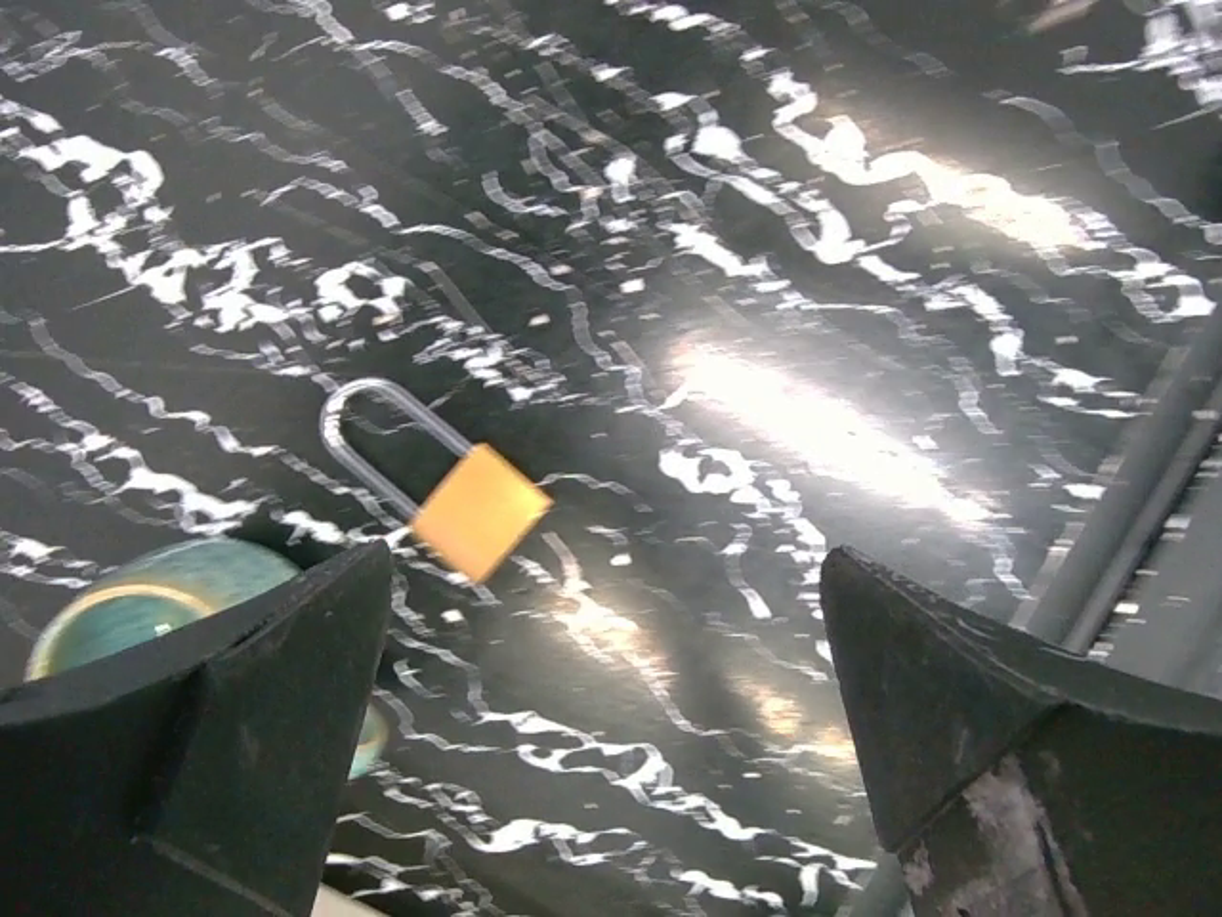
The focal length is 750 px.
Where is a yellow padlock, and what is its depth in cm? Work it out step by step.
Location: (485, 505)
Edges: (332, 392), (516, 545)
Apparent span = sqrt((516 - 332)^2 + (545 - 392)^2) = 239 px
Real span ≈ 12.0 cm
Depth = focal length * real span / apparent span = 750 * 12.0 / 239 = 37.7 cm
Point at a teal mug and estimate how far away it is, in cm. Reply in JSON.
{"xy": [172, 587], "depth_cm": 29.3}
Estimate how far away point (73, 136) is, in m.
0.360
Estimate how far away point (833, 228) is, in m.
0.366
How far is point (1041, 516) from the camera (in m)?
0.378
